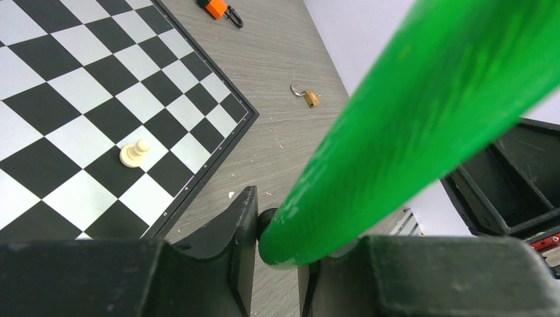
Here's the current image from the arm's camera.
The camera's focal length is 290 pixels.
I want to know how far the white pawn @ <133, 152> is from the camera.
24.9 centimeters
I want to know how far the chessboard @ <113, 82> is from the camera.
27.5 centimeters
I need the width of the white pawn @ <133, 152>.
2.0 centimeters
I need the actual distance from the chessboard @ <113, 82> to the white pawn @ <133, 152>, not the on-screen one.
8.0 centimeters
